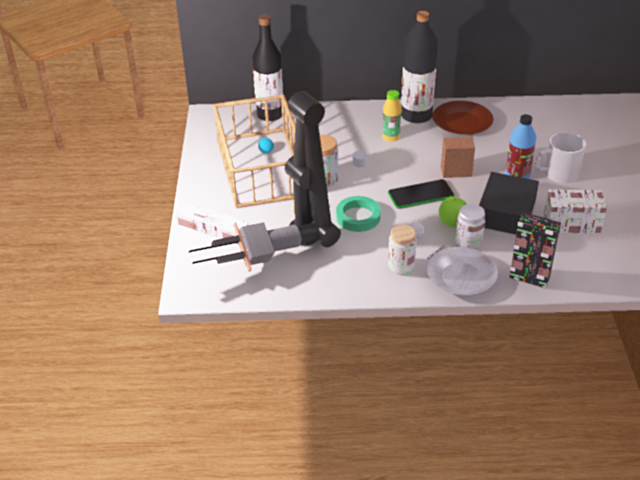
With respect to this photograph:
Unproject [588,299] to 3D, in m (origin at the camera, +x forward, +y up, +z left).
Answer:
(2.066, -0.131, -0.593)

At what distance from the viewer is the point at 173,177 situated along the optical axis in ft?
12.37

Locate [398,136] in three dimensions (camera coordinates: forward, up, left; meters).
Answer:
(2.524, 0.279, -0.212)

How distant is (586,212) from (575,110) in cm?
53.6

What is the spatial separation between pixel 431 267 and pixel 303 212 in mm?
320

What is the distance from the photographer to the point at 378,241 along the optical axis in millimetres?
2221

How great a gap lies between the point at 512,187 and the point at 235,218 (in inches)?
26.55

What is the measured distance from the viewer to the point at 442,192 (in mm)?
2344

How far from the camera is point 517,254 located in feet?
6.78

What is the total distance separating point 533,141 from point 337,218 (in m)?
0.52

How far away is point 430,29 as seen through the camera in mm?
2433

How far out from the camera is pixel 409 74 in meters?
2.50

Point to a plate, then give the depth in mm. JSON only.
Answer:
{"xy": [462, 270], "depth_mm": 2136}

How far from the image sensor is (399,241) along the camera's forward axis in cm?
206.8

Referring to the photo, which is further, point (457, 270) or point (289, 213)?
point (289, 213)

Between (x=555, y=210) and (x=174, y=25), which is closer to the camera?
(x=555, y=210)

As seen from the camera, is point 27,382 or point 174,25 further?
point 174,25

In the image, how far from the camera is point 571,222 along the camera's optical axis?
2210 mm
